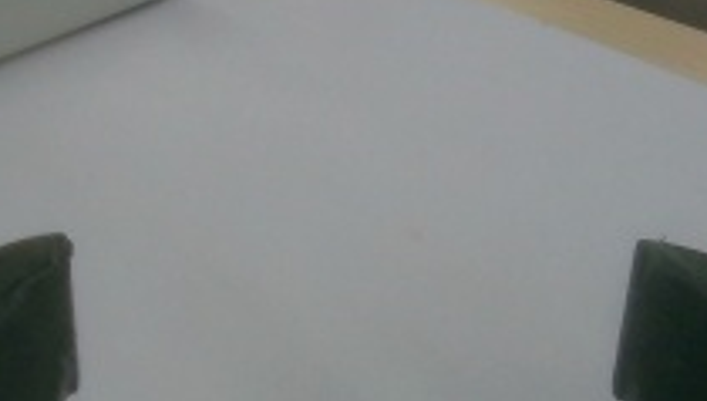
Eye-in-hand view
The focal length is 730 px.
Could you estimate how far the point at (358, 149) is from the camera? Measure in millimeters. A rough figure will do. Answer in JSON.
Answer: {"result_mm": 325}
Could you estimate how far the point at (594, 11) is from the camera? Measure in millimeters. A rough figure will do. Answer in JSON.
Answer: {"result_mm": 476}
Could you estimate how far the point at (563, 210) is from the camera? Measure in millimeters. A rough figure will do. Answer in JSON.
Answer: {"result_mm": 297}
